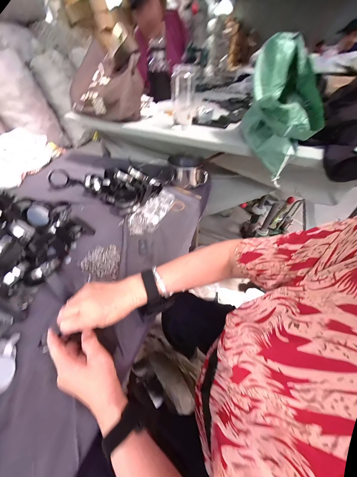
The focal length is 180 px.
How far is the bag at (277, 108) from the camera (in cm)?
50.2
